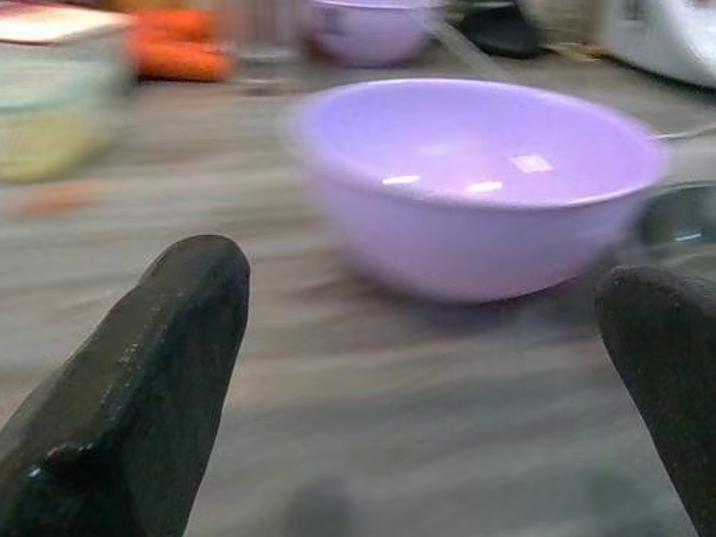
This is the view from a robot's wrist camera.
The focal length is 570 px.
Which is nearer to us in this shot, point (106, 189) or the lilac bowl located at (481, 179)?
the lilac bowl located at (481, 179)
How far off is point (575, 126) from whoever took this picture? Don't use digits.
two hundred fifty-four millimetres
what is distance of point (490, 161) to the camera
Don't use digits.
two hundred seventy-four millimetres
